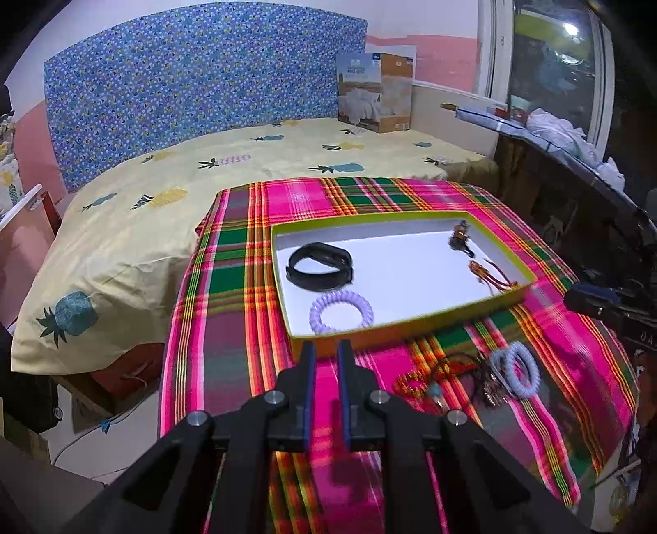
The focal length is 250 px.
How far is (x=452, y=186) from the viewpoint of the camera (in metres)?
0.473

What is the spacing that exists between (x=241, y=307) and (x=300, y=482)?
0.156 meters

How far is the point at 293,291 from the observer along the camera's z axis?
0.239 m

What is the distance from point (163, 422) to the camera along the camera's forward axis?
136 millimetres

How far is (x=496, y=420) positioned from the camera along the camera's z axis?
0.143 meters

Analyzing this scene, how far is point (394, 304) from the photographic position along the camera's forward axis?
0.230m

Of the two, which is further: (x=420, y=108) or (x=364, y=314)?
(x=420, y=108)

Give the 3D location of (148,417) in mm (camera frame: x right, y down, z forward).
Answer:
(-533, 407, 538)

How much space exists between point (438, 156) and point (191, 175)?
1.019 metres

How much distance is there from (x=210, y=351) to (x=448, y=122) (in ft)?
5.315

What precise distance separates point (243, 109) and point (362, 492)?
1550 mm

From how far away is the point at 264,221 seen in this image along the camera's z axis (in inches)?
13.17

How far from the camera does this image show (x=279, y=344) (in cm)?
19.7

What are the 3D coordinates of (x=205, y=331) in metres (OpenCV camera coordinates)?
(-0.104, 0.043, 0.199)

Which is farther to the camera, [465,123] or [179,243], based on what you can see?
[465,123]

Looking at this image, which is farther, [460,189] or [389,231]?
[460,189]

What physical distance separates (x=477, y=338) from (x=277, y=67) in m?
1.574

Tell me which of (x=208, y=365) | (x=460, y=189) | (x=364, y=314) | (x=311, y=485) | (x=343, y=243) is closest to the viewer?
(x=311, y=485)

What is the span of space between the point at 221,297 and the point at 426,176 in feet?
2.530

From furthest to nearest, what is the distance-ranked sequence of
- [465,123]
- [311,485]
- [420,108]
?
[420,108], [465,123], [311,485]

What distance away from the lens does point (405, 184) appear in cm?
45.6

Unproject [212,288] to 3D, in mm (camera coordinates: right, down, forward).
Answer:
(-114, 7, 237)

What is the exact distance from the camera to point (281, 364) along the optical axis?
0.604 feet
